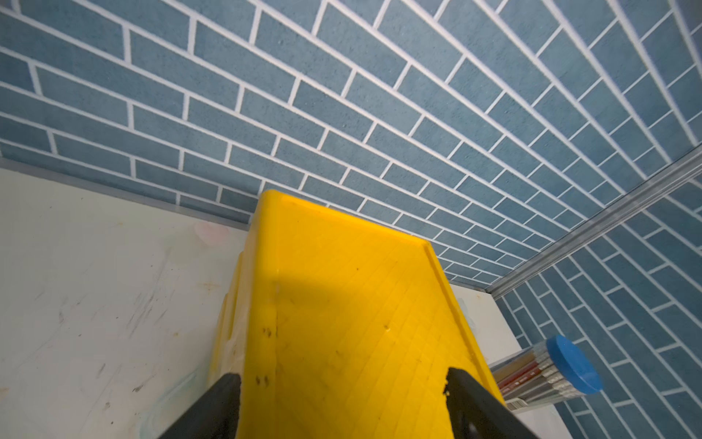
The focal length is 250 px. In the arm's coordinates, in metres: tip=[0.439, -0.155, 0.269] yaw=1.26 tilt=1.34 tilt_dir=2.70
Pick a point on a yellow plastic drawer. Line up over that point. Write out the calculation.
Yellow plastic drawer: at (344, 334)
Spot straight below the gripper: (305, 402)
Error right in the picture ≈ 0.022 m
Error up in the picture ≈ 0.036 m
Picture right, in the arm's axes = (cos(yaw), sin(yaw)) = (cos(1.26), sin(1.26)) = (0.306, 0.952)
Picture up, in the arm's axes = (-sin(yaw), cos(yaw)) = (-0.952, 0.306)
Move = error right × picture right + error up × picture up = 0.022 × (0.306, 0.952) + 0.036 × (-0.952, 0.306) = (-0.028, 0.032) m
Target = tip + move = (0.439, -0.155) + (-0.028, 0.032) = (0.411, -0.123) m
Length of the move = √((-0.028)² + 0.032²) = 0.043 m
Lined up before moving (within 0.02 m)? 0.043 ≥ 0.02, so no
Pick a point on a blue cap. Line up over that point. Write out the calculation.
Blue cap: at (576, 369)
Spot straight below the gripper: (305, 402)
Error right in the picture ≈ 0.365 m
Error up in the picture ≈ 0.085 m
Picture right, in the arm's axes = (cos(yaw), sin(yaw)) = (cos(1.26), sin(1.26)) = (0.306, 0.952)
Picture up, in the arm's axes = (-sin(yaw), cos(yaw)) = (-0.952, 0.306)
Move = error right × picture right + error up × picture up = 0.365 × (0.306, 0.952) + 0.085 × (-0.952, 0.306) = (0.031, 0.373) m
Target = tip + move = (0.439, -0.155) + (0.031, 0.373) = (0.470, 0.218) m
Length of the move = √(0.031² + 0.373²) = 0.374 m
Lined up before moving (within 0.02 m)? 0.374 ≥ 0.02, so no
